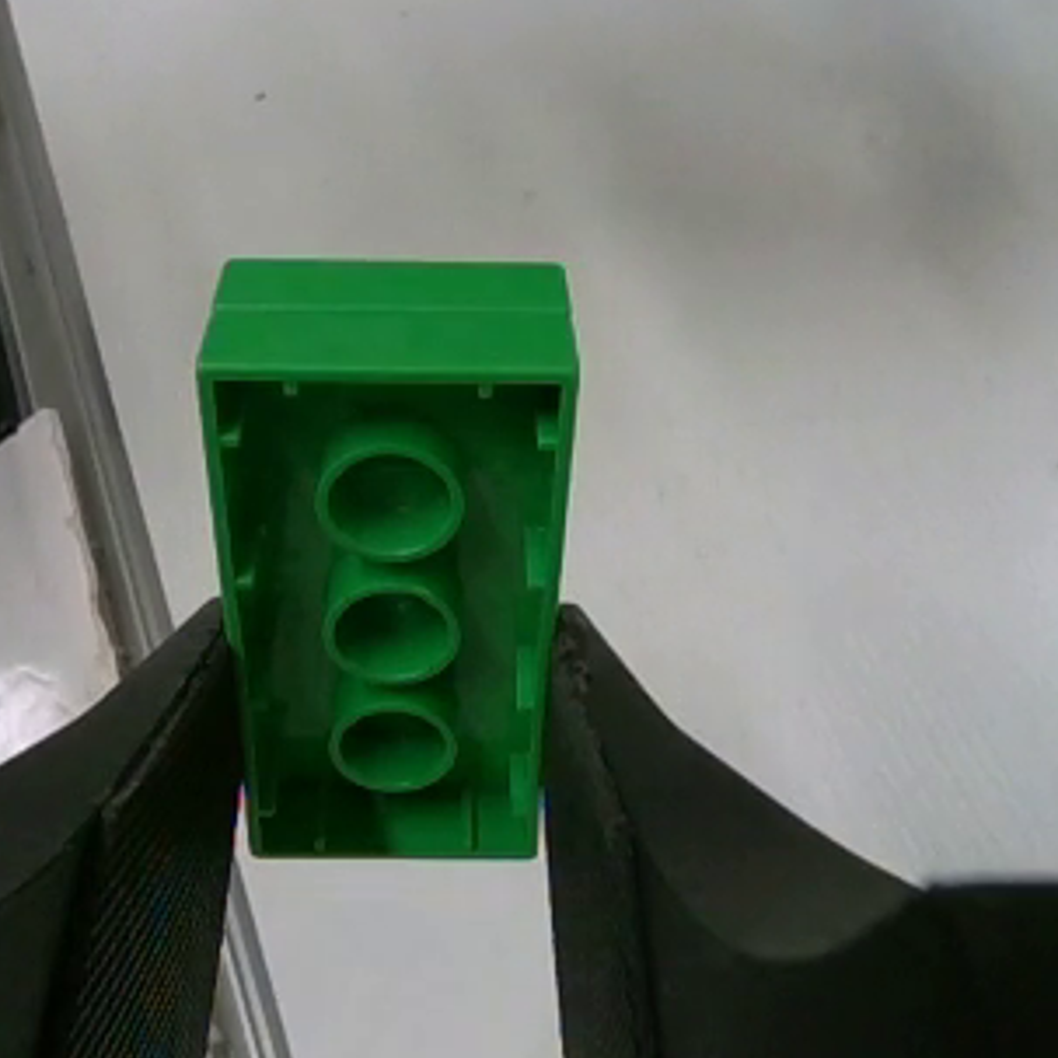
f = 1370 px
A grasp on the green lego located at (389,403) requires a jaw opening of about 0.031 metres.
